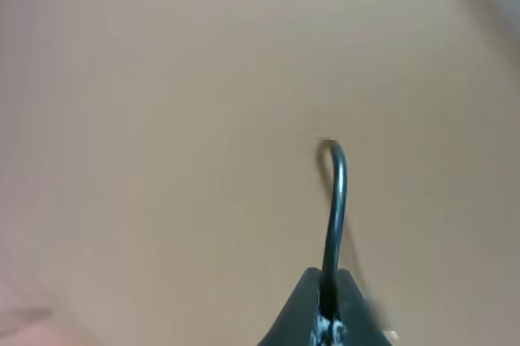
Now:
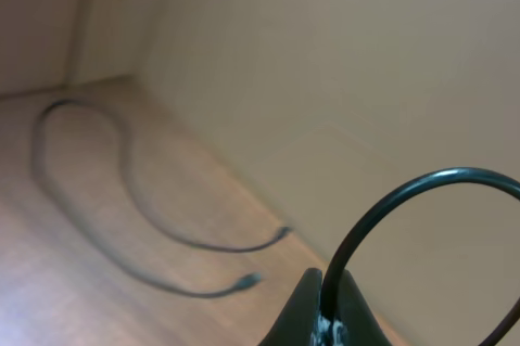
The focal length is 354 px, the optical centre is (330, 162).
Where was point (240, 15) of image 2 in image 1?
out of view
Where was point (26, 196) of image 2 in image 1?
out of view
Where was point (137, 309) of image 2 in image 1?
out of view
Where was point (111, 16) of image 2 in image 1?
out of view
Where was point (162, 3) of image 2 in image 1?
out of view
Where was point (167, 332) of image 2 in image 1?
out of view
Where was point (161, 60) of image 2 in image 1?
out of view
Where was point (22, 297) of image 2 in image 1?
out of view
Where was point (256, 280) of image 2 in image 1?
out of view
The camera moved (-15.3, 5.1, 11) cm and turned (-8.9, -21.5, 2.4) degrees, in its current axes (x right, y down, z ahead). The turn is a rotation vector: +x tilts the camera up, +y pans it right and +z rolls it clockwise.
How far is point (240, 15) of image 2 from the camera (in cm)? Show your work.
Same point in image 1: out of view, so can't triangulate
Depth ~ 48.5 cm
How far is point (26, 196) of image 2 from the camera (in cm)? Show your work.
Same point in image 1: out of view, so can't triangulate
Depth ~ 39.8 cm
